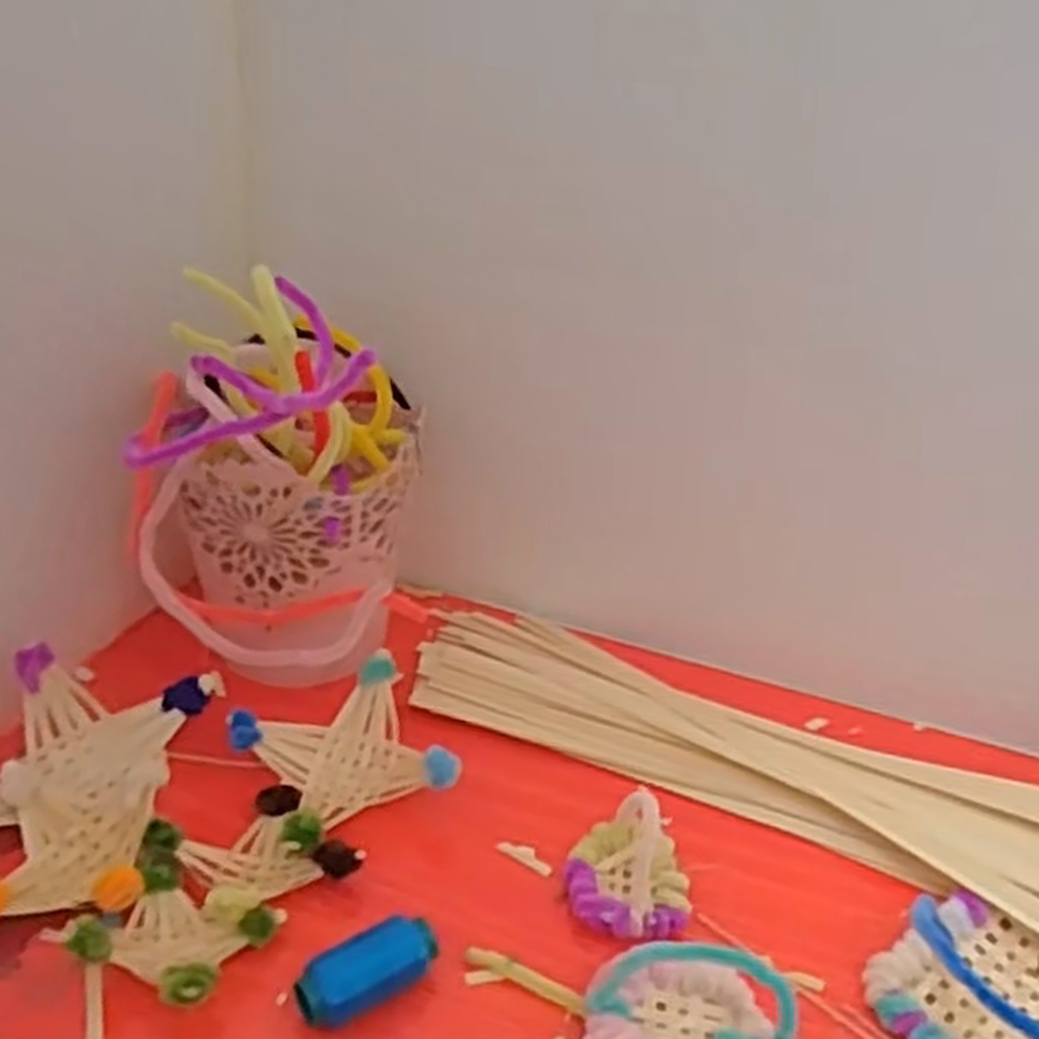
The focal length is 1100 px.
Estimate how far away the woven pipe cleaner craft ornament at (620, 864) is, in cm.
47.1
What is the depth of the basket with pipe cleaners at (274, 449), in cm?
52.6
